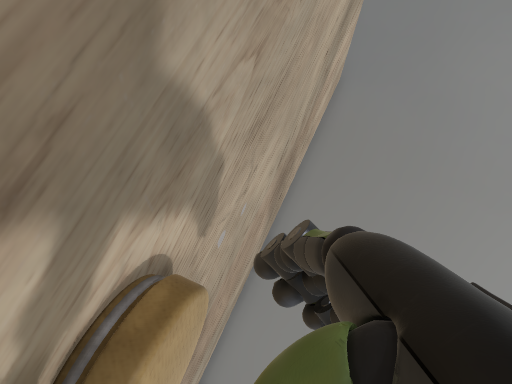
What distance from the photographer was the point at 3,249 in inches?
3.55

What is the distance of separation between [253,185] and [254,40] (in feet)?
0.542

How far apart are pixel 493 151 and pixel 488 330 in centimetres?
73.0

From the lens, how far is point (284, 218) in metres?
0.650

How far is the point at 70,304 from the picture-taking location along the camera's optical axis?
129 mm

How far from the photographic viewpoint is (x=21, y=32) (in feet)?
0.238

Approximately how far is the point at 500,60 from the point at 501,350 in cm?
86.7

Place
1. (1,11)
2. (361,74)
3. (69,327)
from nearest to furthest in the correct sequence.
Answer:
(1,11) < (69,327) < (361,74)

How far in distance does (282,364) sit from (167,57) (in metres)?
0.088

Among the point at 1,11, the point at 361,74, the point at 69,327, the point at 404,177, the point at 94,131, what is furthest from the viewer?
the point at 361,74

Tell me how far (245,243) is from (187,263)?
20.1 cm

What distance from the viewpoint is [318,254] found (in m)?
0.148

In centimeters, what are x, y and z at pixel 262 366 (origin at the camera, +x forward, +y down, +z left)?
(56.4, 22.8, -0.8)

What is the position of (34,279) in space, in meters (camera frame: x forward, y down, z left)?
(0.105, 0.021, 0.054)

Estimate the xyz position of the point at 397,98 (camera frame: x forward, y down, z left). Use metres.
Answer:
(0.746, -0.161, -0.244)

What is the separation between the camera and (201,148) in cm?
18.7

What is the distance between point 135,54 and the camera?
4.26 inches

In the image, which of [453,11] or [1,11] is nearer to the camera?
[1,11]

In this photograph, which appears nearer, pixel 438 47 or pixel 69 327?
pixel 69 327

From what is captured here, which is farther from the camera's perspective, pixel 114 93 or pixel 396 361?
pixel 114 93

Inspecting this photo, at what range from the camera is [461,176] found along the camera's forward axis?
686 millimetres

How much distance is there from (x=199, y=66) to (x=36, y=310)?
3.58 inches

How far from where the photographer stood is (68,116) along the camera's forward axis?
0.093 meters
